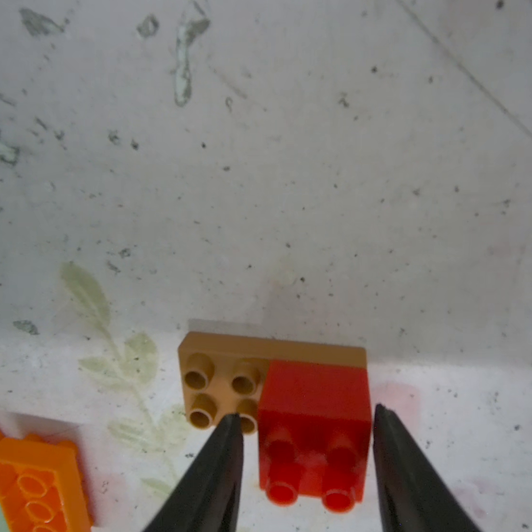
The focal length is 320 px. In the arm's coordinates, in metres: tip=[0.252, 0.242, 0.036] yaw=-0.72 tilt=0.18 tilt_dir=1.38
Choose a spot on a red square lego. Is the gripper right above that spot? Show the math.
Red square lego: at (314, 413)
Where the gripper would land: (307, 431)
Error right in the image ≈ 0.003 m
Error up in the image ≈ 0.009 m
Image right, in the arm's axes = (cos(yaw), sin(yaw)) = (cos(-0.72), sin(-0.72)) = (0.752, -0.659)
Image up, in the arm's axes = (-sin(yaw), cos(yaw)) = (0.659, 0.752)
Move = error right · image right + error up · image up = 0.003 · (0.752, -0.659) + 0.009 · (0.659, 0.752) = (0.008, 0.005) m
New position = tip + move = (0.252, 0.242) + (0.008, 0.005) = (0.260, 0.247) m
Distance to move = √(0.008² + 0.005²) = 0.009 m
Lined up (within 0.02 m)? 0.009 < 0.02, so yes
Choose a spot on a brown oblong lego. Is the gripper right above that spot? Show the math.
Brown oblong lego: at (227, 379)
Where the gripper would land: (307, 431)
Error right in the image ≈ -0.028 m
Error up in the image ≈ 0.005 m
Image right, in the arm's axes = (cos(yaw), sin(yaw)) = (cos(-0.72), sin(-0.72)) = (0.752, -0.659)
Image up, in the arm's axes = (-sin(yaw), cos(yaw)) = (0.659, 0.752)
Move = error right · image right + error up · image up = -0.028 · (0.752, -0.659) + 0.005 · (0.659, 0.752) = (-0.018, 0.022) m
New position = tip + move = (0.252, 0.242) + (-0.018, 0.022) = (0.234, 0.264) m
Distance to move = √((-0.018)² + 0.022²) = 0.028 m
Lined up (within 0.02 m)? 0.028 ≥ 0.02, so no
